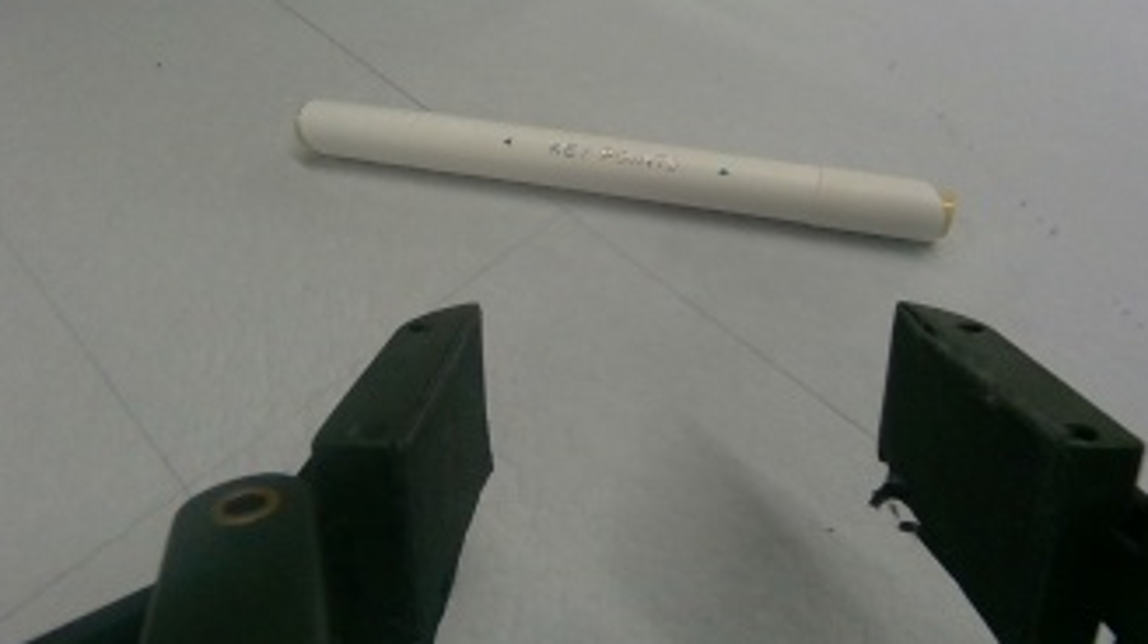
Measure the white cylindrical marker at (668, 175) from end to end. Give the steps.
Actual size ≈ 14.6 cm
Edge pixels: (295, 122), (954, 216)
Apparent size = √((954 − 295)² + (216 − 122)²) = 666 px
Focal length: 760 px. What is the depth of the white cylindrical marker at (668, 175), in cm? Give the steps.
Distance from the camera = focal length × actual size / apparent size = 760 × 14.6 / 666 = 16.7 cm
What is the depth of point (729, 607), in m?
0.121
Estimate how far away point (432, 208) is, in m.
0.172
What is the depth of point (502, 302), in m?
0.157
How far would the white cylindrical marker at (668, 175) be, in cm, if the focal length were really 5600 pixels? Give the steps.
Distance from the camera = focal length × actual size / apparent size = 5600 × 14.6 / 666 = 122.8 cm
